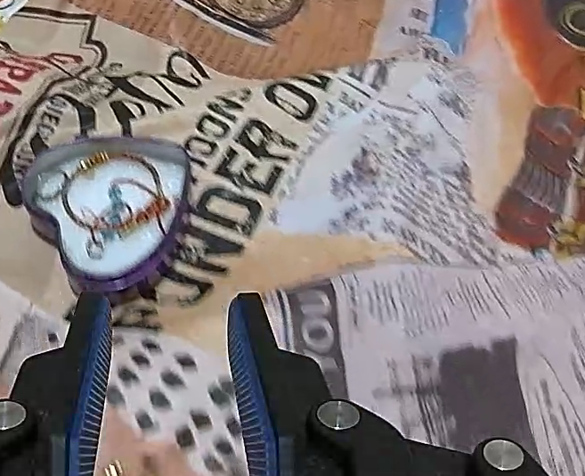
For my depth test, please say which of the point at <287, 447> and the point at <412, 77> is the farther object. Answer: point at <412, 77>
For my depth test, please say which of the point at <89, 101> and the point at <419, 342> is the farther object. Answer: point at <89, 101>
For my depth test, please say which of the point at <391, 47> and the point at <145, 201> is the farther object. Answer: point at <391, 47>
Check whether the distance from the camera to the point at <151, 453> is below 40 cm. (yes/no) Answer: Yes
